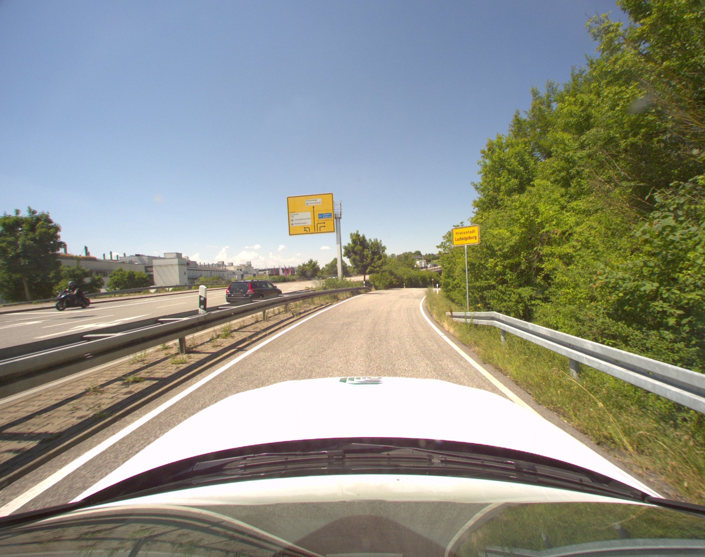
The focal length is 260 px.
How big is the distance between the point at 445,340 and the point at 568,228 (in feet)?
16.5

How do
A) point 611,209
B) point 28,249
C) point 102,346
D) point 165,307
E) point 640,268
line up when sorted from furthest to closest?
point 28,249 > point 165,307 > point 611,209 > point 640,268 > point 102,346

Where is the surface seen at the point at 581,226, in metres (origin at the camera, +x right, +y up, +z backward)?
(5.37, 1.19, -6.31)

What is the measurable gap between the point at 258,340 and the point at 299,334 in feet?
3.58

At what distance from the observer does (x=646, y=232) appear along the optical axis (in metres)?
3.38

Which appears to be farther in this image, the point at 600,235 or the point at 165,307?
the point at 165,307

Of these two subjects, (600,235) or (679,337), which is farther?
(600,235)

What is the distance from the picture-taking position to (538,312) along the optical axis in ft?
21.0

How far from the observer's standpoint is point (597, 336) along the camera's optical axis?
192 inches

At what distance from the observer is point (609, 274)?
152 inches

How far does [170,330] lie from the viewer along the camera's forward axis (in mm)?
4387

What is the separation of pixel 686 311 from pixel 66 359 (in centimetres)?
684

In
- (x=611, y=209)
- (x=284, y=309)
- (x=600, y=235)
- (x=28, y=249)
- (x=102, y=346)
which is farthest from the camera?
(x=28, y=249)

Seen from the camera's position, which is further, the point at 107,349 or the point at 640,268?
the point at 640,268

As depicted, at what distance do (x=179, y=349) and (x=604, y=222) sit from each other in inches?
378

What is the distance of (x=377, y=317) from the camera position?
33.8 ft

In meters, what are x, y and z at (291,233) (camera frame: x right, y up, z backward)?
(-5.96, 3.85, -23.80)

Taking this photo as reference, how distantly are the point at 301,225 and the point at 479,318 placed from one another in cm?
1955

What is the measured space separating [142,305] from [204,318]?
17.1 meters

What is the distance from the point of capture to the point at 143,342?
3.79 m

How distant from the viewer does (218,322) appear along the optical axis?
5579 mm

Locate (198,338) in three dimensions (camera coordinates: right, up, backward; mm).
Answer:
(-3898, -1489, -6478)

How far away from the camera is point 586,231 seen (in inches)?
255
